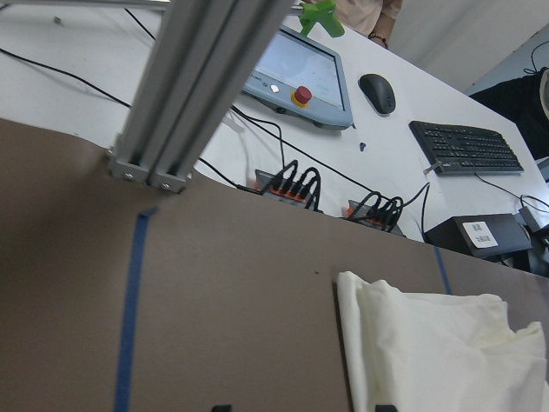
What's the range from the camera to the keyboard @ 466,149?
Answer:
101.3 centimeters.
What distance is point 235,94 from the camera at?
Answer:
29.6 centimeters.
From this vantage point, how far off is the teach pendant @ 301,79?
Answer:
74.3 centimeters.
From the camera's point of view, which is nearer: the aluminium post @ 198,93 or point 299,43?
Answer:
The aluminium post @ 198,93.
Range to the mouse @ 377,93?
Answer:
90.4 centimeters.
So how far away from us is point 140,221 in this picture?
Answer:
35.2 centimeters.
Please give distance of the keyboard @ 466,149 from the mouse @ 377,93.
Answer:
29.6 centimeters.
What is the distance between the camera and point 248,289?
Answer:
37.5 centimeters.
